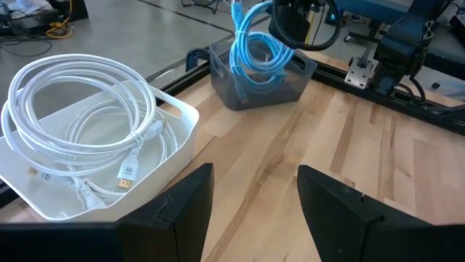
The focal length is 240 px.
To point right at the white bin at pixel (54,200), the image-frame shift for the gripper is down.
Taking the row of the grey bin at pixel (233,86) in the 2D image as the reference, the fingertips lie below it.
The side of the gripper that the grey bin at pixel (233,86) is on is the left.
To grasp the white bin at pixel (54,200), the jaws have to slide left.
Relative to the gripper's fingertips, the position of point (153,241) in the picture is lower.
